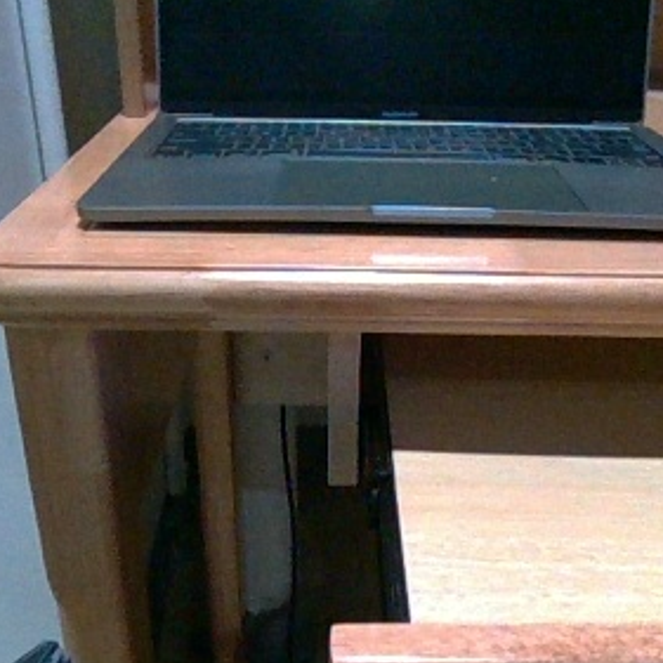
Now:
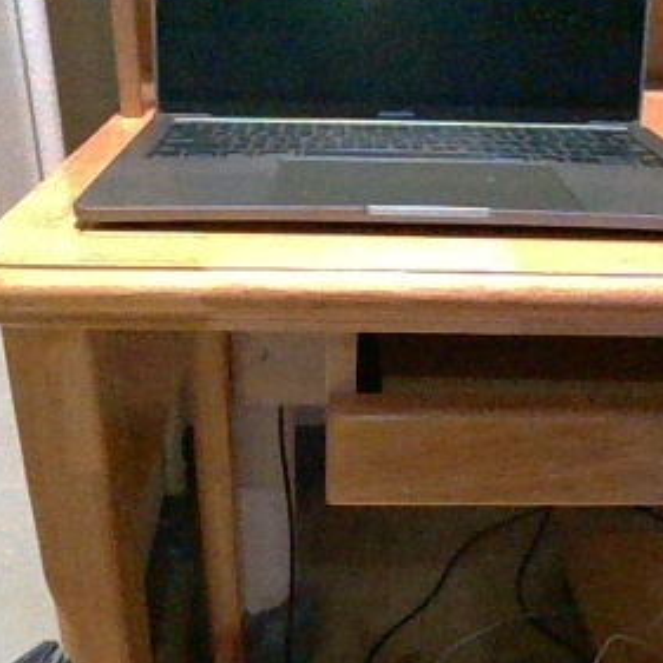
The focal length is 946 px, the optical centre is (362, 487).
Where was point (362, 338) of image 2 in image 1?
[365, 339]
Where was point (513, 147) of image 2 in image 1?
[516, 147]
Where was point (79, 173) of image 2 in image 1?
[81, 173]
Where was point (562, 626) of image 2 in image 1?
hidden
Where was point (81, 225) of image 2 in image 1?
[84, 225]
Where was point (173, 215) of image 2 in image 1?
[176, 215]
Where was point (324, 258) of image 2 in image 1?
[327, 258]
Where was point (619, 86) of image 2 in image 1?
[622, 86]
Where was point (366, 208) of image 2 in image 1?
[370, 208]
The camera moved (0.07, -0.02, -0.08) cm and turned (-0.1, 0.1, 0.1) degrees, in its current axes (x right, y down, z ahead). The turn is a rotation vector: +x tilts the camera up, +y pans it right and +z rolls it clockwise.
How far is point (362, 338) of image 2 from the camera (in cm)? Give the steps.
Same point in image 1: (365, 339)
Lens distortion: small
Corrected for the turn = (365, 339) rotated by (0.1, -0.1, -0.1) degrees = (363, 337)
Disparity in x = 363 - 362 = 1 px, too small to triangulate
Depth by eye: about 40.6 cm
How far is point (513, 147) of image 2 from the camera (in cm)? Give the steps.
Same point in image 1: (516, 147)
Lens distortion: small
Corrected for the turn = (516, 147) rotated by (0.1, -0.1, -0.1) degrees = (514, 145)
Disparity in y = 145 - 147 = -2 px, too small to triangulate
Depth by eye: about 50.5 cm
